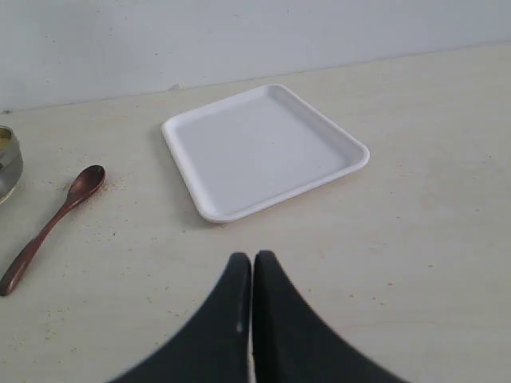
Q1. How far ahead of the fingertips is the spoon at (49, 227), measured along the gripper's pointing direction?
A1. 27.4 centimetres.

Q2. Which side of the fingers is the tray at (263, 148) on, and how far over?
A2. Right: 1.7 centimetres.

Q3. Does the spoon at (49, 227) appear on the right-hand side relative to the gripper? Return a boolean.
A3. False

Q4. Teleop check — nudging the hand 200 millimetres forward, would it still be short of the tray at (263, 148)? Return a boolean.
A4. True

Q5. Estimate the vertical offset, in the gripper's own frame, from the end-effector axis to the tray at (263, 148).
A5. Down: 6.8 centimetres.

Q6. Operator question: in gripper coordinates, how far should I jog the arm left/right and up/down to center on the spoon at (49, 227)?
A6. Left: 21.1 centimetres, then down: 12.7 centimetres.

